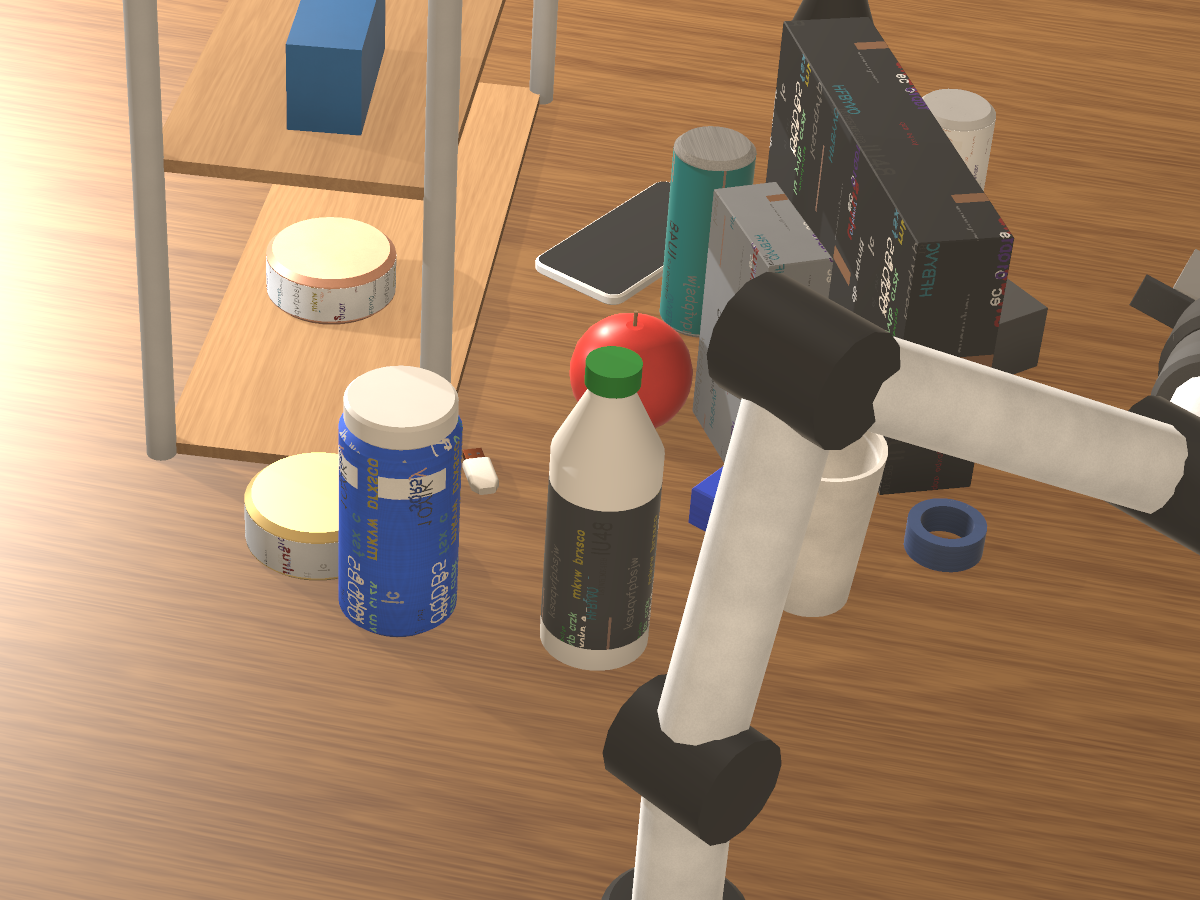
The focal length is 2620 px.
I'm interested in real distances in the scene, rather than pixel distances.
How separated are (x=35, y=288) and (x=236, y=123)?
0.287 meters

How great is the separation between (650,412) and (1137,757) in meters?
0.371

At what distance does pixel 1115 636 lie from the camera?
4.949ft

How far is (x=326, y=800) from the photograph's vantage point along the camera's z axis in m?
1.362

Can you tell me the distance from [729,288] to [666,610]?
20.3cm

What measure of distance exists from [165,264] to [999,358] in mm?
546

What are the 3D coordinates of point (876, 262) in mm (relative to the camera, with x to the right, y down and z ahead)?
(166, -112, 1573)

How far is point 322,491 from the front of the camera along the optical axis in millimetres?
1518

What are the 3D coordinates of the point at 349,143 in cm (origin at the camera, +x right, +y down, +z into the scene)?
(-14.4, -17.6, 150.3)

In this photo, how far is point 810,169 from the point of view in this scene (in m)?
1.687

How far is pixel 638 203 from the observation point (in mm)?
1855

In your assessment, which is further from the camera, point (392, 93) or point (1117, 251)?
point (1117, 251)

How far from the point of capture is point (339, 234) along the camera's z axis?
68.15 inches

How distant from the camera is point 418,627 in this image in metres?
1.462

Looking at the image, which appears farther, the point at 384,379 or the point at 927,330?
the point at 927,330

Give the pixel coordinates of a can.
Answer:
[690, 216]

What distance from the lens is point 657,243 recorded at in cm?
181.2

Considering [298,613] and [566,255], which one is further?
[566,255]
